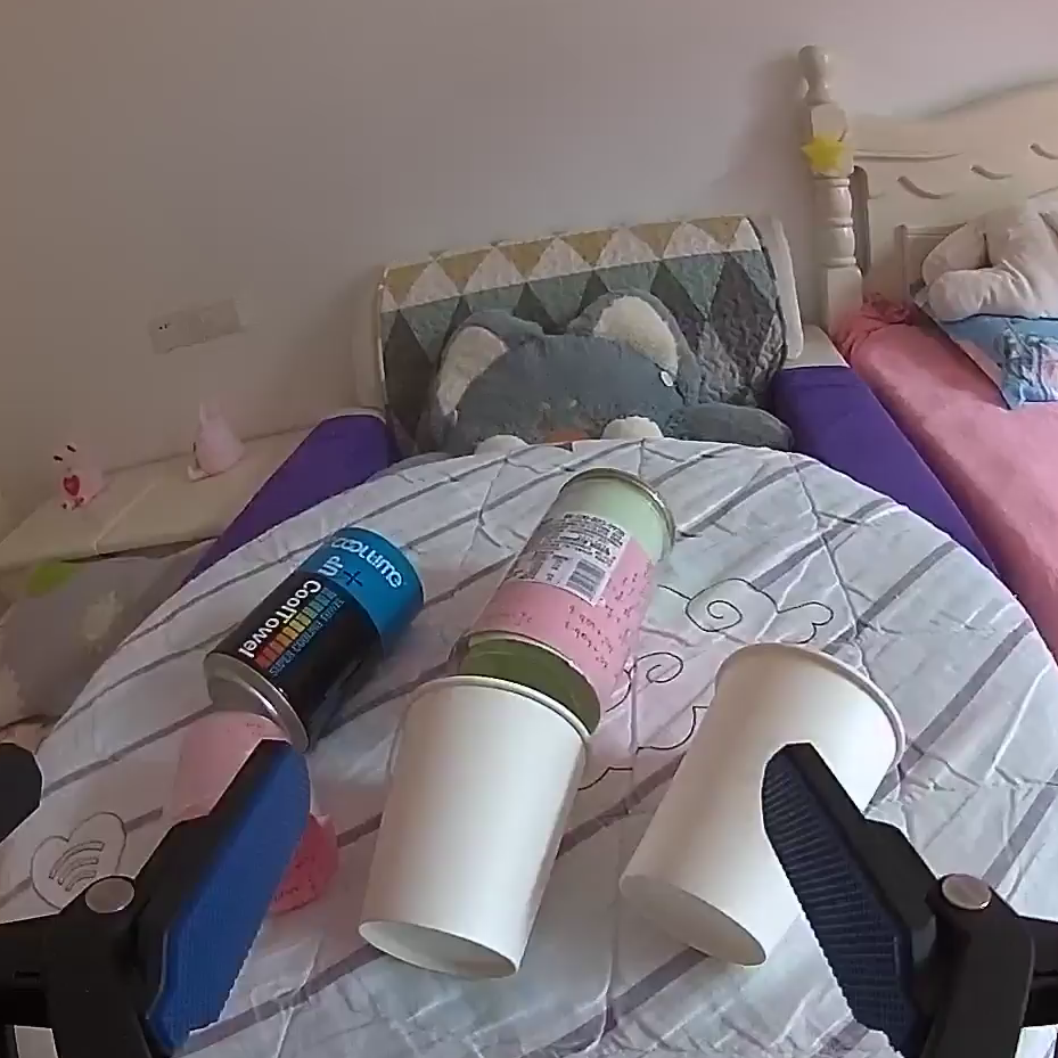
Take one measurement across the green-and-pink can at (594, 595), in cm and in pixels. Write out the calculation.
True size ≈ 6.1 cm
Edges: (516, 558), (644, 619)
Apparent size = √((644 - 516)² + (619 - 558)²) = 142 px
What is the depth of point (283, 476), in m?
0.976
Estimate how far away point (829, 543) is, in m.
0.374
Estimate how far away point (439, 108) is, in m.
1.054
